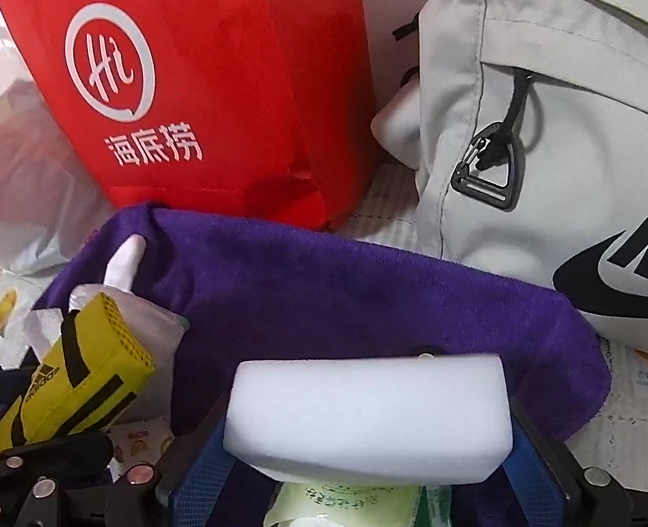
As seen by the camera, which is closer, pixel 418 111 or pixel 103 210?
pixel 418 111

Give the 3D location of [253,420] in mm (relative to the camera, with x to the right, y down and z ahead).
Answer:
(-22, 45, 99)

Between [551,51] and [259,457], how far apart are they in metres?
0.186

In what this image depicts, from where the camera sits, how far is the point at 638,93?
0.096 m

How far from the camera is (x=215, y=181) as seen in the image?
0.730ft

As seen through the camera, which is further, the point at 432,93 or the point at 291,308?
the point at 291,308

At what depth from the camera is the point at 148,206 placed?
261 millimetres

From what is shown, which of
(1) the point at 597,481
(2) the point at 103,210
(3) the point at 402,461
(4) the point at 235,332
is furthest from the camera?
(2) the point at 103,210

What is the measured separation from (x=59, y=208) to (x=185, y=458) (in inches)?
12.55

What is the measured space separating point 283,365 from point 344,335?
0.304 feet

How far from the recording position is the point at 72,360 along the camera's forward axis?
13.2cm

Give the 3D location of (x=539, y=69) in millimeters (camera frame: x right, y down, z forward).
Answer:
(87, -85, 120)

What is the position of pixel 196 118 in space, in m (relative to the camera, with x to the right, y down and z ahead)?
(-0.072, -0.081, 0.185)

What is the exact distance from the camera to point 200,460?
8.0 cm

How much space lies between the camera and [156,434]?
161 mm

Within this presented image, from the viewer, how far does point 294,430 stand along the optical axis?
94 mm

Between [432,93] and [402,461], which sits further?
[432,93]

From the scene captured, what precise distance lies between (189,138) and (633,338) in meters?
0.270

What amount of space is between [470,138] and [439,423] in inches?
5.18

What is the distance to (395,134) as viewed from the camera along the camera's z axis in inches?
7.96

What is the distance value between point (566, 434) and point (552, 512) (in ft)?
0.235

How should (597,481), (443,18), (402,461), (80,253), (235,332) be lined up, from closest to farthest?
(597,481), (402,461), (443,18), (235,332), (80,253)

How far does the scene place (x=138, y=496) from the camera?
0.062 m
